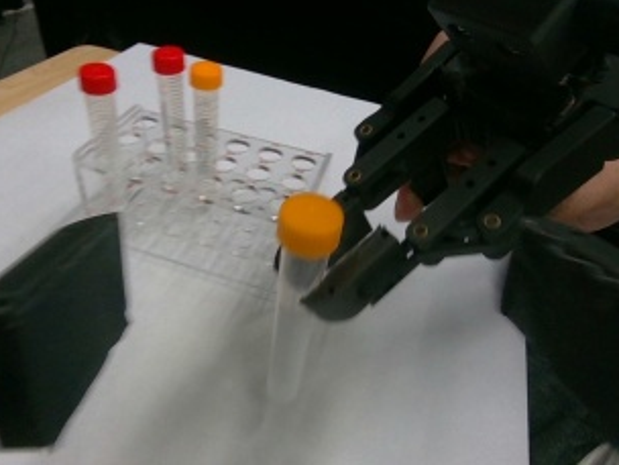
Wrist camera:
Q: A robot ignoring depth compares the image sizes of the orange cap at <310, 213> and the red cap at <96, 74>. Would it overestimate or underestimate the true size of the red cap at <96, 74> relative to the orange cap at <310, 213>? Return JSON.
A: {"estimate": "underestimate"}
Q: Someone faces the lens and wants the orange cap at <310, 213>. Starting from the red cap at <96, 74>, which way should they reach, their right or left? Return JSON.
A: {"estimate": "left"}
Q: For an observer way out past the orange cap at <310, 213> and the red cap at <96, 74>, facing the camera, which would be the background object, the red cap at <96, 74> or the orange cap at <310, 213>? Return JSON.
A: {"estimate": "the orange cap"}
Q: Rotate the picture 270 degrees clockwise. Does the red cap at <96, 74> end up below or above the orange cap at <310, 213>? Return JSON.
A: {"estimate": "below"}
